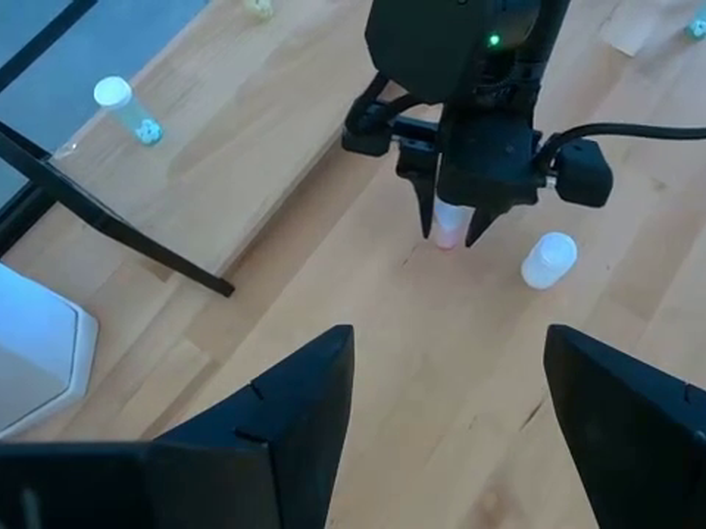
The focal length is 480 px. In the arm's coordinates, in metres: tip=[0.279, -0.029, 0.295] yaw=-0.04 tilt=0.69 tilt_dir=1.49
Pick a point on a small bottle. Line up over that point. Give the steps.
Small bottle: at (113, 97)
Spot straight below the gripper: (404, 415)
Gap right in the picture ~ -0.232 m
Gap up in the picture ~ 0.233 m
Picture right, in the arm's axes = (cos(yaw), sin(yaw)) = (cos(-0.04), sin(-0.04)) = (0.999, -0.040)
Picture up, in the arm's axes = (-sin(yaw), cos(yaw)) = (0.040, 0.999)
Move = gap right * picture right + gap up * picture up = -0.232 * (0.999, -0.040) + 0.233 * (0.040, 0.999) = (-0.222, 0.242) m
Target = tip + move = (0.279, -0.029) + (-0.222, 0.242) = (0.057, 0.213) m
Distance to move = sqrt((-0.222)**2 + 0.242**2) = 0.328 m
Lined up before moving (within 0.02 m)? 0.328 >= 0.02, so no
